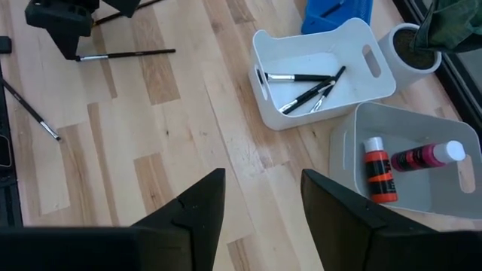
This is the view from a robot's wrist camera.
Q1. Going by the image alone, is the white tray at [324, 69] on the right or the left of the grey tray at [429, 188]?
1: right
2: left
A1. 2

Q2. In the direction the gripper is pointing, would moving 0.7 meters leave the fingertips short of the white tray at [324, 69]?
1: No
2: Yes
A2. 1

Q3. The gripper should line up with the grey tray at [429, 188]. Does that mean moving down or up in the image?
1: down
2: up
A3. 1

